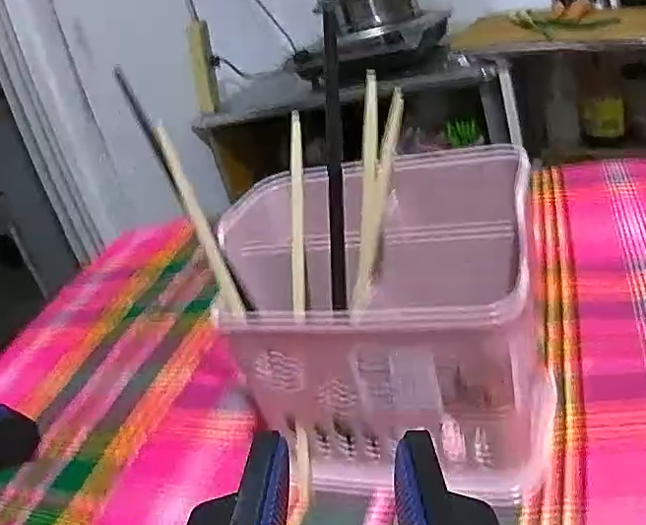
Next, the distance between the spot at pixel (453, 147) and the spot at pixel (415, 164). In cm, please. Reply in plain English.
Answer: The distance is about 98.3 centimeters.
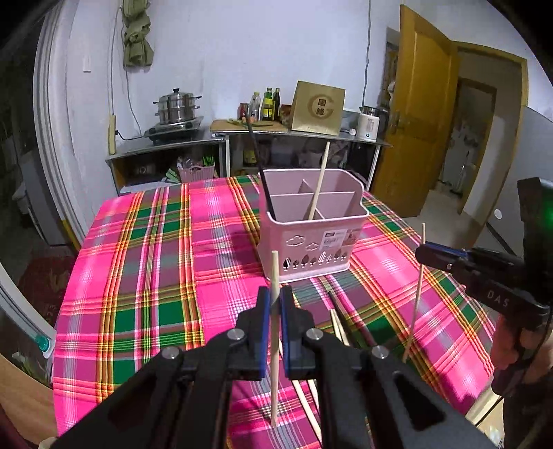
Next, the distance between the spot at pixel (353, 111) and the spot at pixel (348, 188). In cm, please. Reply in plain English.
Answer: The distance is about 132.2 centimeters.
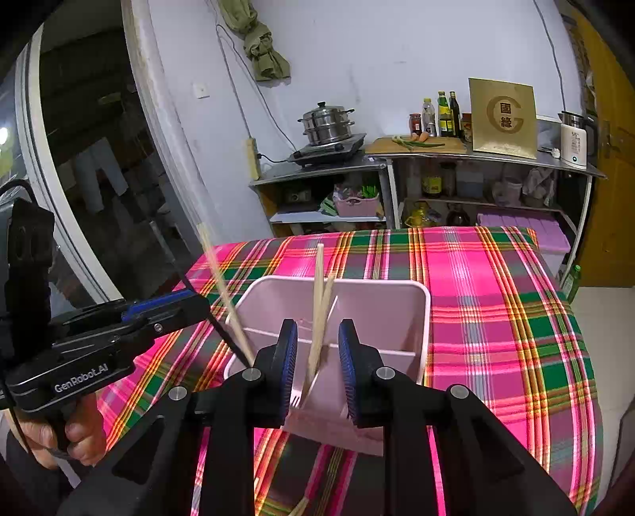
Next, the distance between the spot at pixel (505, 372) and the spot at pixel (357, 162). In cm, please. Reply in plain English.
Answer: The distance is about 99.8 centimeters.
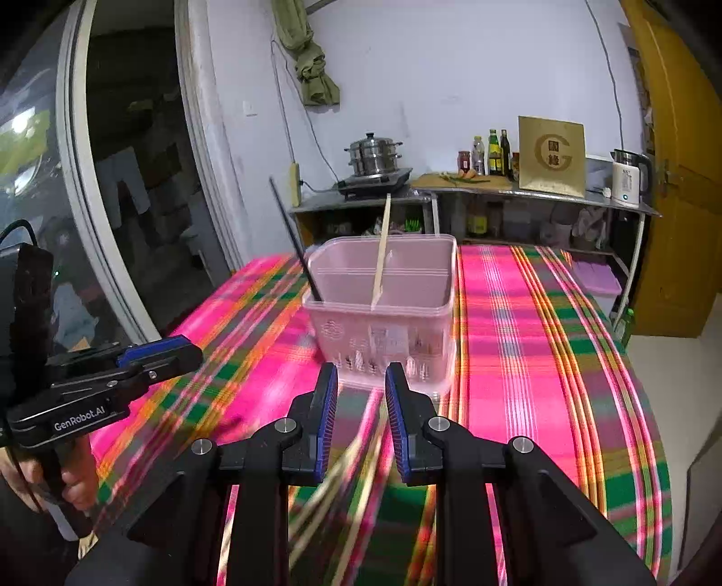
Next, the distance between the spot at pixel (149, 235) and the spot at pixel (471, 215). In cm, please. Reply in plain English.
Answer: The distance is about 295.9 centimeters.
